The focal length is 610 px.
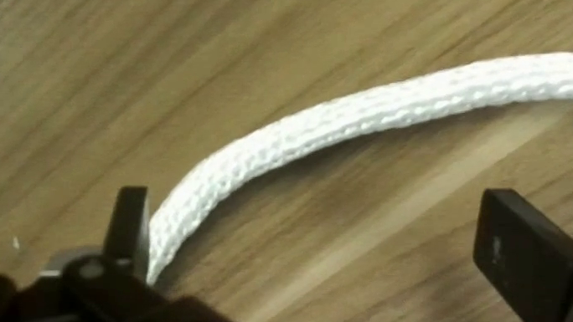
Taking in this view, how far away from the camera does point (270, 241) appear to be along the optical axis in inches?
8.36

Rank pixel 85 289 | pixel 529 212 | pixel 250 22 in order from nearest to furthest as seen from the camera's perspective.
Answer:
pixel 85 289 < pixel 529 212 < pixel 250 22

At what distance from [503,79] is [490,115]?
15 mm

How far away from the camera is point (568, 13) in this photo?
19.5 centimetres

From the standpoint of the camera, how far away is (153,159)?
0.205 metres

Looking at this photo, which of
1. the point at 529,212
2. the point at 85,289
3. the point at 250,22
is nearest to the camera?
the point at 85,289

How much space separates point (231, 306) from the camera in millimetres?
218

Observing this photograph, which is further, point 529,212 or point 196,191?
point 196,191

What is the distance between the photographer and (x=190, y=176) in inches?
7.76

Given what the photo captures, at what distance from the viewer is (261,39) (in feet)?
0.643

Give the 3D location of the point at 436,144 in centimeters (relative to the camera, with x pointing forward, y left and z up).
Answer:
(20.5, -4.7, 0.6)

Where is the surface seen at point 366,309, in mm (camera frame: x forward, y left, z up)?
(218, -26, -50)

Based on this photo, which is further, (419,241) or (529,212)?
(419,241)

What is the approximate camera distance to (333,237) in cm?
21.2

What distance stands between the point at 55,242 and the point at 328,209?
9.7 centimetres

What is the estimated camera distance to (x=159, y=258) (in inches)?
7.93

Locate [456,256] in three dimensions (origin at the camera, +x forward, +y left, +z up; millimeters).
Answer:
(214, -54, -31)

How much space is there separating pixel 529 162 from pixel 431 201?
32mm

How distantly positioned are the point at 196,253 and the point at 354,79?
0.080 m

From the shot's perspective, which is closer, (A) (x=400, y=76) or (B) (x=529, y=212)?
(B) (x=529, y=212)

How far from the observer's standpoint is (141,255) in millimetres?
132

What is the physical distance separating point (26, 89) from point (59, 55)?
0.017 m

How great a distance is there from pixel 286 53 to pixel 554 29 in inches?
3.15
